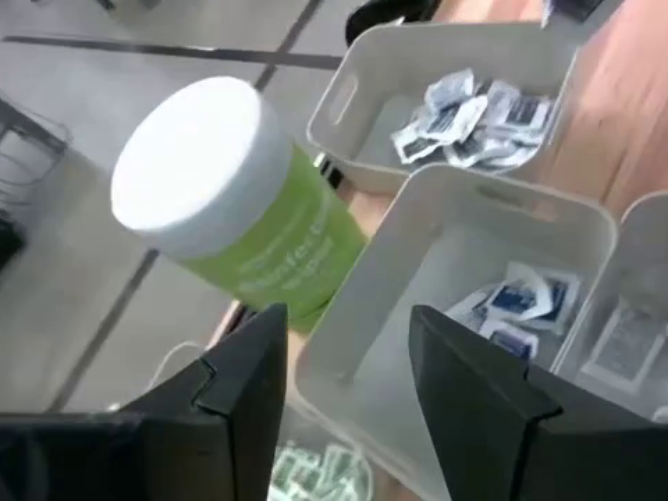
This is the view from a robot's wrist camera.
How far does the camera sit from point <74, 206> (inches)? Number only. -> 91
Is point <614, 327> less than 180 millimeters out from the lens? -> No.
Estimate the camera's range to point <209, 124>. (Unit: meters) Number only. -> 0.24
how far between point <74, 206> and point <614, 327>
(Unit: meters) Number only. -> 2.56
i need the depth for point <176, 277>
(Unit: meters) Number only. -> 1.77
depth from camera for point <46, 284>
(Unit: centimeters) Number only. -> 212
